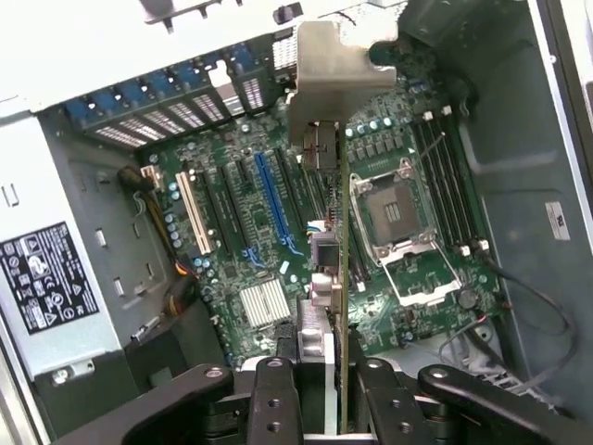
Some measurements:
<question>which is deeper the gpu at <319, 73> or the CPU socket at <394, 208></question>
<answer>My answer is the CPU socket.</answer>
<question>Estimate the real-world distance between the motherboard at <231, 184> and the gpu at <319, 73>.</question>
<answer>Estimated: 30.1 centimeters.</answer>
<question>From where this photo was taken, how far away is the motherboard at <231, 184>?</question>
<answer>Somewhere near 38.2 centimeters.</answer>
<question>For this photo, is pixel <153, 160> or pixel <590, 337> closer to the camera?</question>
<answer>Pixel <590, 337>, it seems.</answer>
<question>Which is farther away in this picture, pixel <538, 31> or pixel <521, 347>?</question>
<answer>I'd go with pixel <521, 347>.</answer>
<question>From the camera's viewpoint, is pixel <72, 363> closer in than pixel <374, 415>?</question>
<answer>no</answer>
